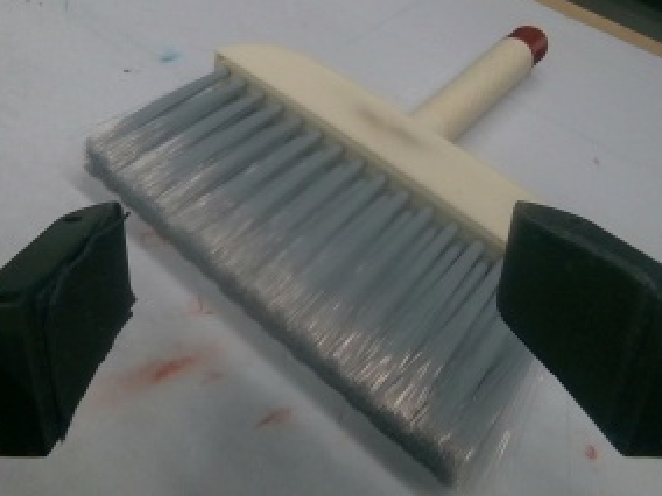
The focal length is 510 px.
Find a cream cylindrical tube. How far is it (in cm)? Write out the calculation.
Location: (465, 98)
Edge pixels: (469, 66), (498, 99)
Size in the image = sqrt((498 - 469)^2 + (99 - 66)^2) = 44 px
True size: about 2.1 cm
Distance = focal length * true size / size in the image = 510 * 2.1 / 44 = 24.3 cm
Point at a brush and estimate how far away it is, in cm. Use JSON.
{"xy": [313, 192], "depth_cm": 16.9}
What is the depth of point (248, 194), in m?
0.164
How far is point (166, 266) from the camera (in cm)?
15.8
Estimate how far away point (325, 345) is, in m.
0.137
